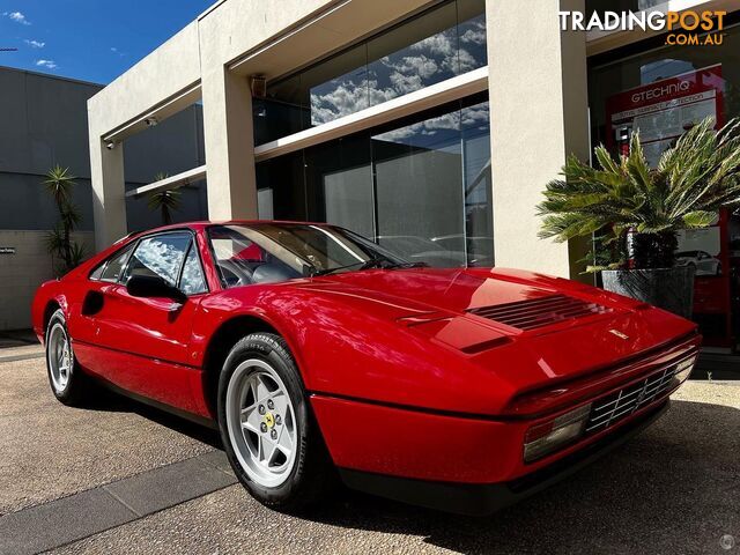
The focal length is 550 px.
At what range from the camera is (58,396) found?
158 inches

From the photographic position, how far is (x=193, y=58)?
373 inches

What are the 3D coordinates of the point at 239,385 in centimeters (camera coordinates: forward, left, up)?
(230, 54, -45)

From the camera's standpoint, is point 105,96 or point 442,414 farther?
point 105,96

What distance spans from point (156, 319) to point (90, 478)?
79 centimetres

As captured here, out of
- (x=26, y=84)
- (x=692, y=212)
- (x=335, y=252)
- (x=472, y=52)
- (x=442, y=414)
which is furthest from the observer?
(x=26, y=84)

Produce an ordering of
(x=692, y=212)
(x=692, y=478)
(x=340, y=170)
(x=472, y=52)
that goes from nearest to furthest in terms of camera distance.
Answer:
1. (x=692, y=478)
2. (x=692, y=212)
3. (x=472, y=52)
4. (x=340, y=170)

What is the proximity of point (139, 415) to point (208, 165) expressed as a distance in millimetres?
6526

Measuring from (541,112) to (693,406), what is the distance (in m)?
2.87

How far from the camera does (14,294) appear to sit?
39.1ft

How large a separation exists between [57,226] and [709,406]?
45.2ft

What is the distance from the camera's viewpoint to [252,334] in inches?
87.0

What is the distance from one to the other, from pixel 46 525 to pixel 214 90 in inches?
320

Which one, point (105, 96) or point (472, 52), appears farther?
point (105, 96)

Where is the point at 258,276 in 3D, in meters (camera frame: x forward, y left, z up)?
(2.68, 0.54, 0.00)

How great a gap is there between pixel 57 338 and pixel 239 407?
2.52m

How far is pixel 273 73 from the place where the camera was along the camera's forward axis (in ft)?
29.8

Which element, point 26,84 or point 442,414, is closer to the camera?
point 442,414

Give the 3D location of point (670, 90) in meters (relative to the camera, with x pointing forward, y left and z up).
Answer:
(5.46, -2.98, 1.86)

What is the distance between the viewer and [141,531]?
2037mm

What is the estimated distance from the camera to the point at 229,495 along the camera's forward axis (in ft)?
7.64

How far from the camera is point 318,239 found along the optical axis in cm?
329

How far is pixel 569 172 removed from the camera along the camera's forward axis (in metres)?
4.32
